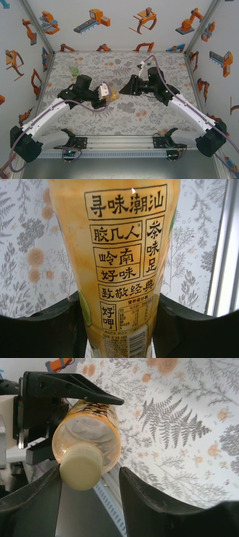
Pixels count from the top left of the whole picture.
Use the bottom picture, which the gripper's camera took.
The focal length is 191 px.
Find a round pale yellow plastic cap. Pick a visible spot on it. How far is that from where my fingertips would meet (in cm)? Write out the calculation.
Where the fingertips would meet: pixel (90, 469), depth ≈ 14.9 cm
Round pale yellow plastic cap: pixel (81, 469), depth ≈ 12.9 cm
Ahead = object depth - fingertip depth = 12.9 - 14.9 = -2.0 cm
Right of the fingertips ≈ -0.6 cm
Down from the fingertips ≈ -0.2 cm
Straight-line distance = sqrt(ahead^2 + right^2 + down^2) = sqrt((-2.0)^2 + (-0.6)^2 + (-0.2)^2) = 2.1 cm
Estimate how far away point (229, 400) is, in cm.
29.1
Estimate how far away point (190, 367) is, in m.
0.341
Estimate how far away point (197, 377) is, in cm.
33.1
